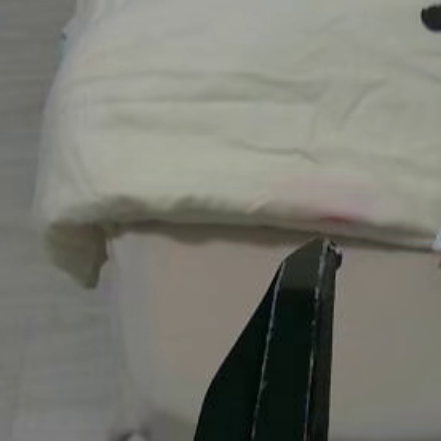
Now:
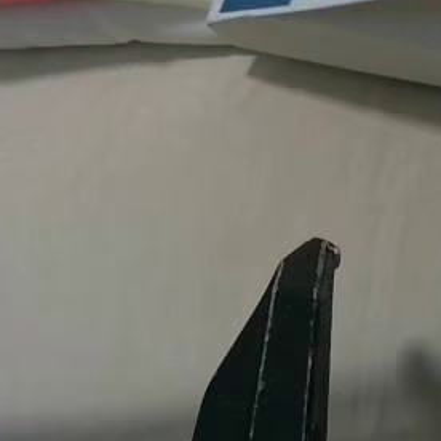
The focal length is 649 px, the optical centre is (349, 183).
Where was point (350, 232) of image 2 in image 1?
out of view
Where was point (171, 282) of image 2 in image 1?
[401, 376]
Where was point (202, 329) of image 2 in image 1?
[417, 403]
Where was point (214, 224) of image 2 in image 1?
[423, 349]
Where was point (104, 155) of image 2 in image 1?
[361, 302]
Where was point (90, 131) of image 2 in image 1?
[352, 287]
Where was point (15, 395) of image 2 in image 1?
hidden
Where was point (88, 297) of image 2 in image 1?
[354, 379]
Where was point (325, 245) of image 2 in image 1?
on the gripper
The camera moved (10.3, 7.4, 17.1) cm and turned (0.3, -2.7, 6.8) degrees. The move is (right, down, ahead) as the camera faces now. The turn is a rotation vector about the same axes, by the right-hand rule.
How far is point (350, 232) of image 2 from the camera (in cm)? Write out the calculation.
In image 1: out of view, so can't triangulate
Depth ≈ 16.6 cm
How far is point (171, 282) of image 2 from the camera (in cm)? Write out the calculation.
In image 1: (401, 376)
Lens distortion: small
Without the rotation = (401, 376) rotated by (-0.3, 2.7, -6.8) degrees = (455, 371)
Shift in x = 455 − 171 = 284 px
Pixels from centre = 455 − 349 = 106 px
Depth = (focal length × move right − pixels from centre × move ahead) ÷ shift = (649 × 10.3 − 106 × 17.1) ÷ 284 = (6684.7 − 1812.6) ÷ 284 = 4872.1 ÷ 284 = 17.2 cm
